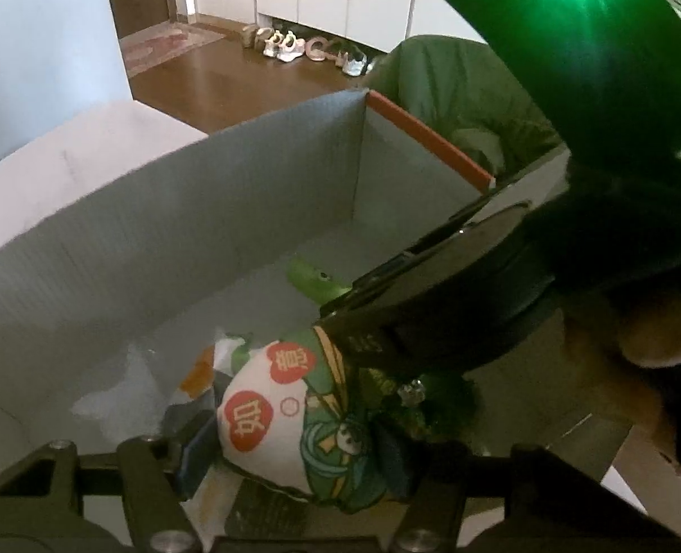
Tell me if point [365, 180] is beyond 10 centimetres from the camera.
(A) Yes
(B) No
A

Any idea how far point [0, 125] is from point [15, 98]?
(A) 2.8 centimetres
(B) 8.0 centimetres
(C) 1.6 centimetres
(D) 4.7 centimetres
B

Looking at this photo, is point [500, 371] farther from the camera than point [0, 125]?
(A) Yes
(B) No
B

What's the z-distance of point [310, 190] from the camera?
(A) 25.2 centimetres
(B) 193.9 centimetres
(C) 98.3 centimetres
(D) 49.8 centimetres
A

How much is the distance from point [378, 47] to point [500, 371]?
(A) 403.4 centimetres
(B) 192.1 centimetres
B

hey which is further back, point [378, 47] or point [15, 98]
(A) point [15, 98]
(B) point [378, 47]
B

Need depth of point [78, 14] from the camera.
(A) 152.2 centimetres
(B) 76.3 centimetres
(C) 303.7 centimetres
B

